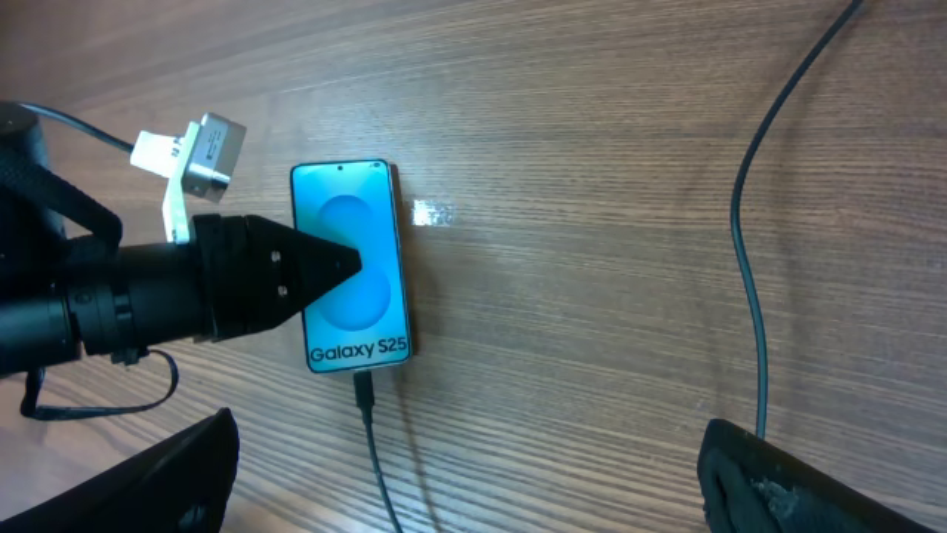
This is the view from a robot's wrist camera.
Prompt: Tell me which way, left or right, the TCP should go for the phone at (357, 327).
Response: Pretty sure it's left.

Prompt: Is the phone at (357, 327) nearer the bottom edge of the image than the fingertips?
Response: No.

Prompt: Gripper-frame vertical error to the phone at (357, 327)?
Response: It's 9.7 centimetres down in the gripper's frame.

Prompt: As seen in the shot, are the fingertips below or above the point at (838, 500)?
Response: In the shot, the fingertips are above the point at (838, 500).

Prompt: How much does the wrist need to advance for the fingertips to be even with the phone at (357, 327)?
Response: About 19.7 centimetres along the axis.

